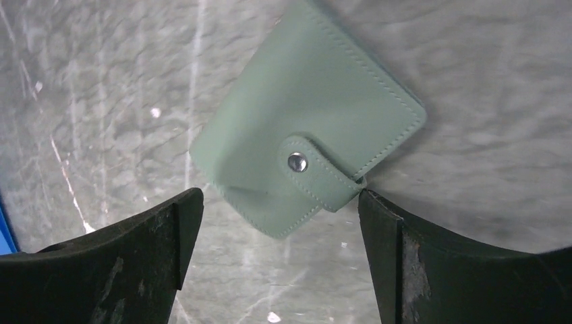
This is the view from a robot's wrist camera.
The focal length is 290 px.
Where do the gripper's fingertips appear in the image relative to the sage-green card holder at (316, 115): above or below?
below
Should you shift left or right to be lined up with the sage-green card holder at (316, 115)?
right
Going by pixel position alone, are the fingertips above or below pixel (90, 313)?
above
